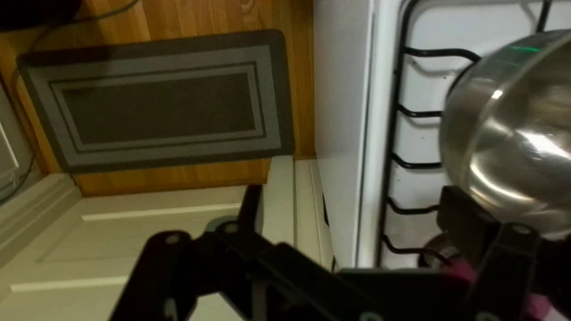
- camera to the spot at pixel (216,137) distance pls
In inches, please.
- 51.0 inches
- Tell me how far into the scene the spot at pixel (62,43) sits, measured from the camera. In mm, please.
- 1172 millimeters
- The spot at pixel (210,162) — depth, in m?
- 1.346 meters
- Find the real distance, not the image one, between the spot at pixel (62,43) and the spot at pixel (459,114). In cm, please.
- 136.7 centimeters
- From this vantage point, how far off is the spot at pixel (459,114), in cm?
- 26.0 centimeters
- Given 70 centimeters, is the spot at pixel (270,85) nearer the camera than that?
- no
